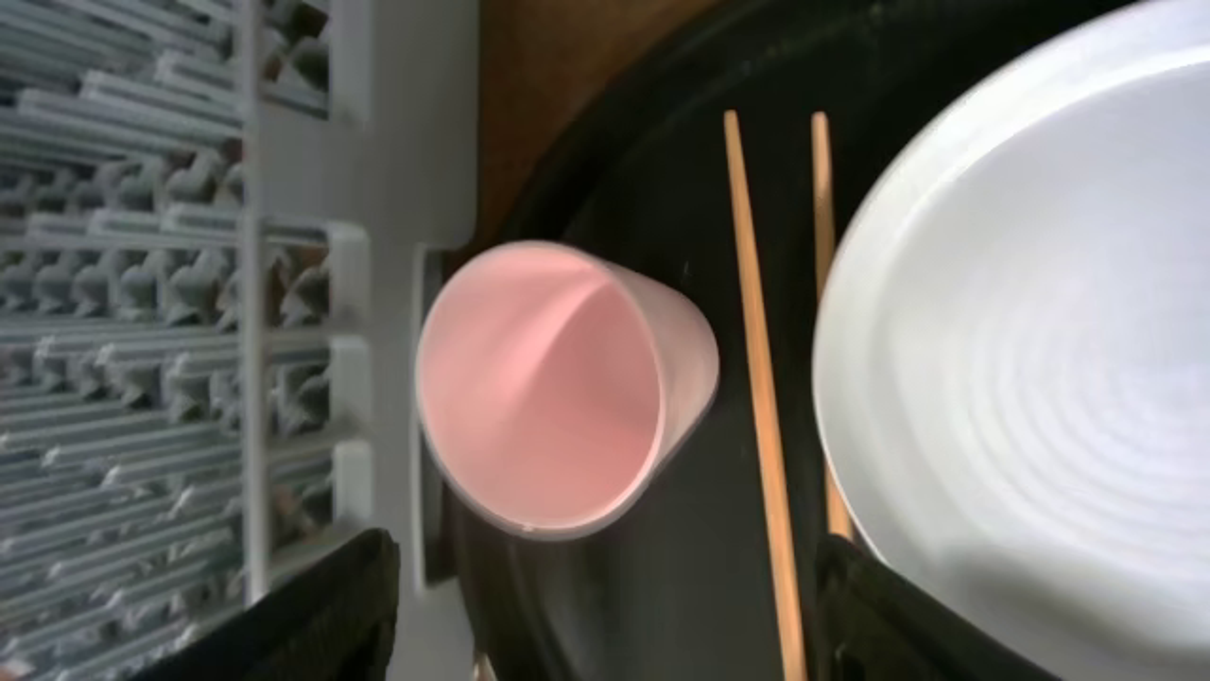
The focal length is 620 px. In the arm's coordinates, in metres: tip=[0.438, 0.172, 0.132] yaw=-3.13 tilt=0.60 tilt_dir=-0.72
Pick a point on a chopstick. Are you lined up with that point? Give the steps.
Chopstick: at (745, 237)
Spot straight below the gripper: (775, 426)
Error right in the picture ≈ -0.011 m
Error up in the picture ≈ 0.066 m
Picture right, in the arm's axes = (cos(yaw), sin(yaw)) = (cos(-3.13), sin(-3.13)) = (-1.000, -0.012)
Picture up, in the arm's axes = (-sin(yaw), cos(yaw)) = (0.012, -1.000)
Move = error right * picture right + error up * picture up = -0.011 * (-1.000, -0.012) + 0.066 * (0.012, -1.000) = (0.012, -0.066) m
Goal = tip + move = (0.438, 0.172) + (0.012, -0.066) = (0.450, 0.106) m
Length of the move = sqrt(0.012^2 + (-0.066)^2) = 0.067 m
Lined up (within 0.02 m)? 0.067 >= 0.02, so no
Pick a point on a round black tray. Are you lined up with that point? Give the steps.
Round black tray: at (632, 604)
Spot straight below the gripper: (775, 426)
Error right in the picture ≈ -0.056 m
Error up in the picture ≈ -0.079 m
Picture right, in the arm's axes = (cos(yaw), sin(yaw)) = (cos(-3.13), sin(-3.13)) = (-1.000, -0.012)
Picture up, in the arm's axes = (-sin(yaw), cos(yaw)) = (0.012, -1.000)
Move = error right * picture right + error up * picture up = -0.056 * (-1.000, -0.012) + (-0.079) * (0.012, -1.000) = (0.055, 0.080) m
Goal = tip + move = (0.438, 0.172) + (0.055, 0.080) = (0.493, 0.252) m
Length of the move = sqrt(0.055^2 + 0.080^2) = 0.097 m
Lined up (within 0.02 m)? 0.097 >= 0.02, so no
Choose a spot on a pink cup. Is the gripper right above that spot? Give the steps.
Pink cup: at (615, 356)
Spot straight below the gripper: (775, 426)
Error right in the picture ≈ -0.056 m
Error up in the picture ≈ 0.023 m
Picture right, in the arm's axes = (cos(yaw), sin(yaw)) = (cos(-3.13), sin(-3.13)) = (-1.000, -0.012)
Picture up, in the arm's axes = (-sin(yaw), cos(yaw)) = (0.012, -1.000)
Move = error right * picture right + error up * picture up = -0.056 * (-1.000, -0.012) + 0.023 * (0.012, -1.000) = (0.056, -0.022) m
Goal = tip + move = (0.438, 0.172) + (0.056, -0.022) = (0.494, 0.150) m
Length of the move = sqrt(0.056^2 + (-0.022)^2) = 0.060 m
Lined up (within 0.02 m)? 0.060 >= 0.02, so no
